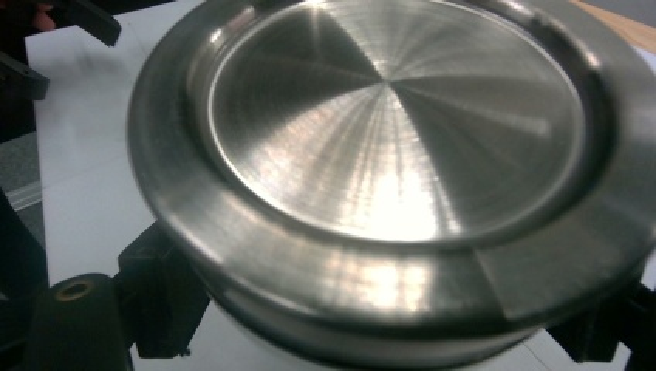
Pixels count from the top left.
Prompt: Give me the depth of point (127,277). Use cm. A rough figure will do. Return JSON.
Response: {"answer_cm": 7}

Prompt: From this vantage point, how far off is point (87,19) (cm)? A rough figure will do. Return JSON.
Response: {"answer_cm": 29}

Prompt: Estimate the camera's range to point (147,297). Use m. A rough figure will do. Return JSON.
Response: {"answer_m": 0.08}

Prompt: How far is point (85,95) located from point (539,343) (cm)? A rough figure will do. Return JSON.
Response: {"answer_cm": 39}

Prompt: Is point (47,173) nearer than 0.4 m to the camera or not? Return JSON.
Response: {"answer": true}

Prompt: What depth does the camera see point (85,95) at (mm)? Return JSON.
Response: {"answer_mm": 307}

